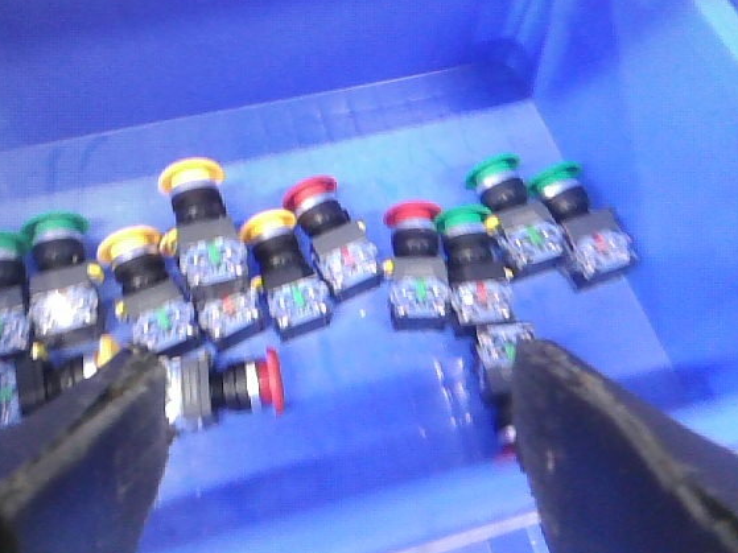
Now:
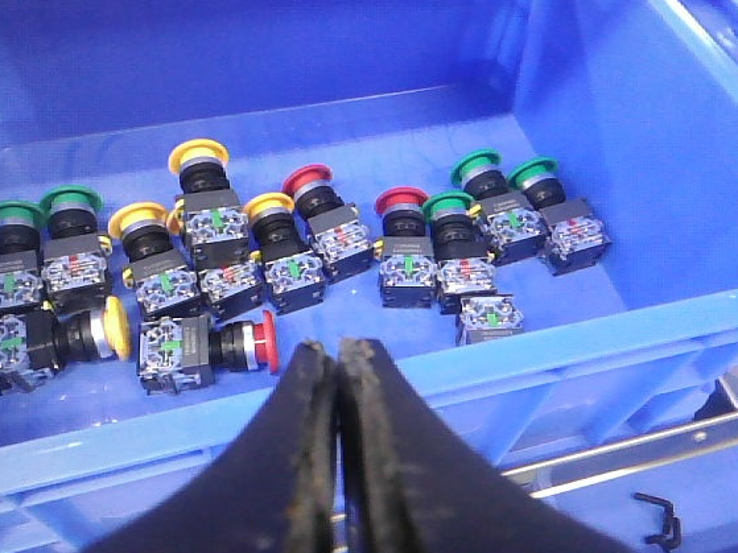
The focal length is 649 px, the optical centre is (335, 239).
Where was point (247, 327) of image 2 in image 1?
[250, 367]
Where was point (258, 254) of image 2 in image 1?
[259, 280]
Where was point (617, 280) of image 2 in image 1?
[643, 298]
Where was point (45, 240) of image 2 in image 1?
[31, 273]
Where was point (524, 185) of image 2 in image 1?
[546, 193]
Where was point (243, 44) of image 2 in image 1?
[235, 39]
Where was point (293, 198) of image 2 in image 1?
[295, 214]
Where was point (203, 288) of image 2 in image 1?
[202, 323]
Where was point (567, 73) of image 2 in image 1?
[595, 67]
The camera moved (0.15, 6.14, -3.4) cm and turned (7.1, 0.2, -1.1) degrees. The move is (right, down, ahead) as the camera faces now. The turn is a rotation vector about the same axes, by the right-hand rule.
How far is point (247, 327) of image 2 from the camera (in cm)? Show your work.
In image 1: (250, 367)
Lens distortion: small
Without the rotation = (250, 367) rotated by (-7.1, -0.2, 1.1) degrees = (242, 451)
Parallax in y = 451 - 327 = 124 px
Pixels from centre = 451 - 239 = 212 px
Depth = (focal length * move down - pixels from centre * move ahead) / parallax = (649 * 6.14 - 212 * (-3.4)) / 124 = (3984.86 - (-720.8)) / 124 = 4705.66 / 124 = 37.9 cm
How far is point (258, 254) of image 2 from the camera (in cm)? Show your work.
In image 1: (259, 280)
Lens distortion: small
Without the rotation = (259, 280) rotated by (-7.1, -0.2, 1.1) degrees = (254, 360)
Parallax in y = 360 - 254 = 106 px
Pixels from centre = 360 - 239 = 121 px
Depth = (focal length * move down - pixels from centre * move ahead) / parallax = (649 * 6.14 - 121 * (-3.4)) / 106 = (3984.86 - (-411.4)) / 106 = 4396.26 / 106 = 41.5 cm
